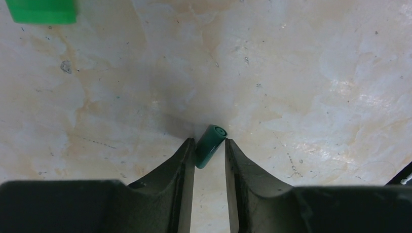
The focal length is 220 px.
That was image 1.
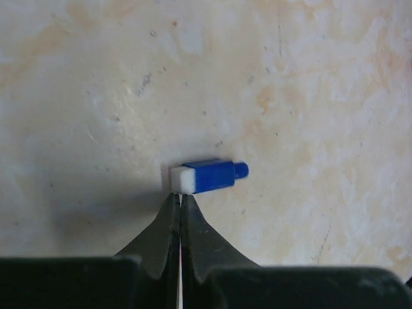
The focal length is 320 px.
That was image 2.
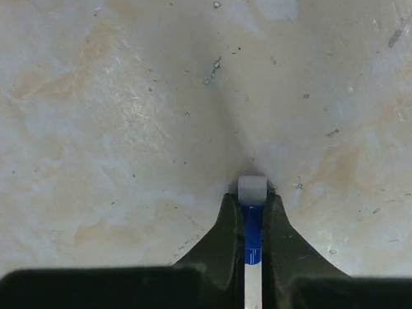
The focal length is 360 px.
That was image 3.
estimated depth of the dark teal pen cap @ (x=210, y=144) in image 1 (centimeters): 14.3
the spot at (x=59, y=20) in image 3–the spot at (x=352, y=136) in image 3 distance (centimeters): 11.0
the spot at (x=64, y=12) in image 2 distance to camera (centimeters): 11.6
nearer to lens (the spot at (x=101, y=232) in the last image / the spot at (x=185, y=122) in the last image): spot at (x=185, y=122) in the last image
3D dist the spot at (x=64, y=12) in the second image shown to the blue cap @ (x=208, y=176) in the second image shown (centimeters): 8.9
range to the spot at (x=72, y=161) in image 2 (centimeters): 12.3
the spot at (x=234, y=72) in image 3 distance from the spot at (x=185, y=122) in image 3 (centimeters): 2.7
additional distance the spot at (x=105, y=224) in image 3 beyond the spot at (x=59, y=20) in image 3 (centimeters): 4.1
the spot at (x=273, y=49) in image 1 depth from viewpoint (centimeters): 12.2
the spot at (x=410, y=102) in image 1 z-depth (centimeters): 14.7
